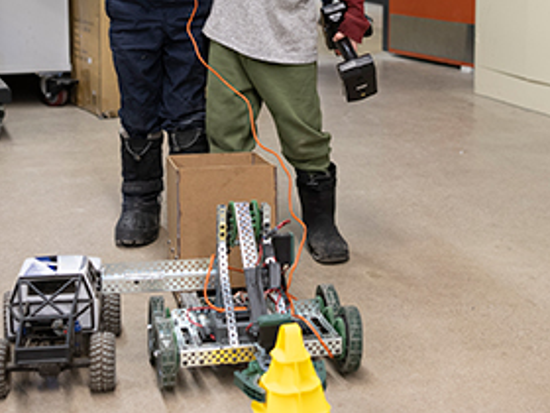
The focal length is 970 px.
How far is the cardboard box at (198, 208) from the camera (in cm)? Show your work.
Edges: (166, 205), (277, 205)
True size ≈ 19.0 cm
Size in pixels = 277 − 166 = 111 px
Depth = focal length × true size ÷ size in pixels = 970 × 19.0 ÷ 111 = 166.0 cm
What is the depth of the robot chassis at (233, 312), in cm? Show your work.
Edges: (155, 379), (333, 285)
True size ≈ 30.0 cm
Size in pixels = √((333 − 155)² + (379 − 285)²) = 201 px
Depth = focal length × true size ÷ size in pixels = 970 × 30.0 ÷ 201 = 144.8 cm
